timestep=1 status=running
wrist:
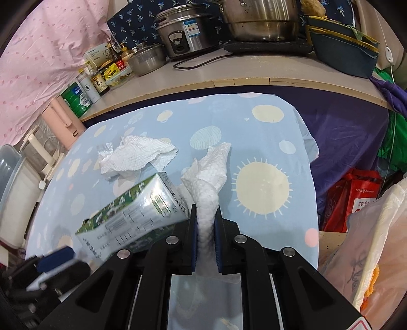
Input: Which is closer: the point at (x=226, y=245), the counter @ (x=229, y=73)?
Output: point at (x=226, y=245)
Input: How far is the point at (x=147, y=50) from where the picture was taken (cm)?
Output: 48.7
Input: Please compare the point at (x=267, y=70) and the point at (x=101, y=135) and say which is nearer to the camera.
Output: point at (x=267, y=70)
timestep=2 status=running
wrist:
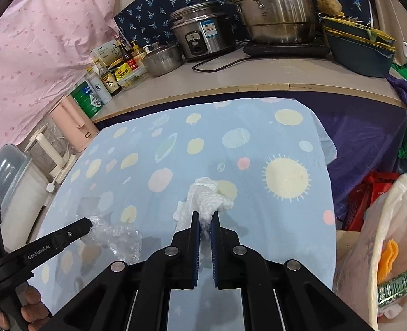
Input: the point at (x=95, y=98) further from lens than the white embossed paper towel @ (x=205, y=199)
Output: Yep.
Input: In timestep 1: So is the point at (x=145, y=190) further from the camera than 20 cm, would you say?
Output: Nope.
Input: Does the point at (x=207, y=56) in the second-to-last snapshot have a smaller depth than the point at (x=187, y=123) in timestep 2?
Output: Nope.
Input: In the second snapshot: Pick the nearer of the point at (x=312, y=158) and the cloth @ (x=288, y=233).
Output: cloth @ (x=288, y=233)
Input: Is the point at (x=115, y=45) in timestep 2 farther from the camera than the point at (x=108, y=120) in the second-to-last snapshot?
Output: Yep.
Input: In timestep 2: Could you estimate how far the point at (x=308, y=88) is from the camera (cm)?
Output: 28.7
